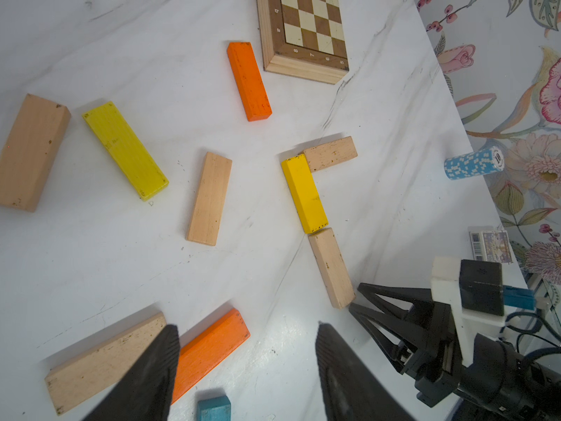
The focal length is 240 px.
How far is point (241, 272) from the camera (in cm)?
25.8
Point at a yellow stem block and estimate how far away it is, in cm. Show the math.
Position in the image: (108, 125)
Endpoints: (113, 158), (139, 140)
Apparent size = √((139 − 113)² + (158 − 140)²) = 32 px
True size ≈ 2.8 cm
Depth = focal length × true size ÷ apparent size = 240 × 2.8 ÷ 32 = 21.0 cm
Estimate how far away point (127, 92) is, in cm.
24.1
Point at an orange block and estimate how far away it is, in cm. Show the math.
Position in the image: (241, 54)
Endpoints: (237, 42), (261, 119)
Apparent size = √((261 − 237)² + (119 − 42)²) = 81 px
True size ≈ 9.2 cm
Depth = focal length × true size ÷ apparent size = 240 × 9.2 ÷ 81 = 27.3 cm
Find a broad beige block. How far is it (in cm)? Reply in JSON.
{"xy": [94, 370], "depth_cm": 18.6}
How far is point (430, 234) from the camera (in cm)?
39.4
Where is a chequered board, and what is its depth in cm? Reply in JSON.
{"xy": [311, 18], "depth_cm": 31.7}
